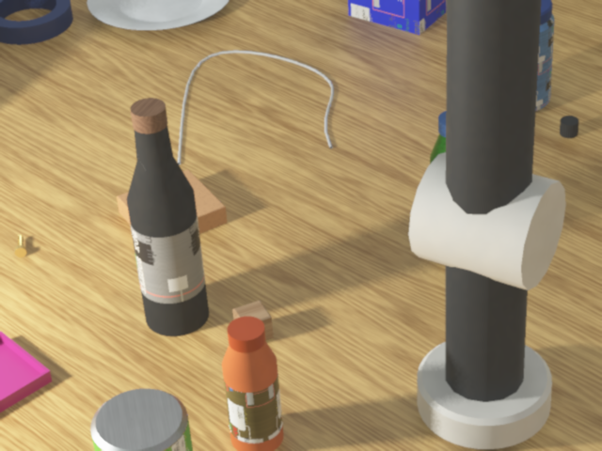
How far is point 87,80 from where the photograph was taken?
172.9cm

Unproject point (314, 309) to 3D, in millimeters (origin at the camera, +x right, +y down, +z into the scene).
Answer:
(13, 79, 1367)

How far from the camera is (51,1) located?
186.3 cm

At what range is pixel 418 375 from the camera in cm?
124.0

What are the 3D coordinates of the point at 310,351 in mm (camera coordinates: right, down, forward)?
(9, 114, 1320)

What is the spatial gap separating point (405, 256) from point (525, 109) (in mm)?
399

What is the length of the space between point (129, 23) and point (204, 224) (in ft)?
1.446

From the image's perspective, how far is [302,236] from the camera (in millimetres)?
1459

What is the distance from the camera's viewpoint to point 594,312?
4.399 feet

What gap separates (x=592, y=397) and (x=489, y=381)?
0.115 metres

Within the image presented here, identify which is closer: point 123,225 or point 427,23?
point 123,225

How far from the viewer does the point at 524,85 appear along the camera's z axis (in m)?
1.032

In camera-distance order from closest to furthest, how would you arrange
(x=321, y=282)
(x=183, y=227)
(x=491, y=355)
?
(x=491, y=355) < (x=183, y=227) < (x=321, y=282)

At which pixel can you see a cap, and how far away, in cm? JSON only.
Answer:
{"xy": [569, 127], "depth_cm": 156.3}

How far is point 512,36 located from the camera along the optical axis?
3.289ft

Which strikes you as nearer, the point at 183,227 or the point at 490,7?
the point at 490,7

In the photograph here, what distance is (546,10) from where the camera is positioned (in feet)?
5.076

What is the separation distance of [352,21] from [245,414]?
746mm
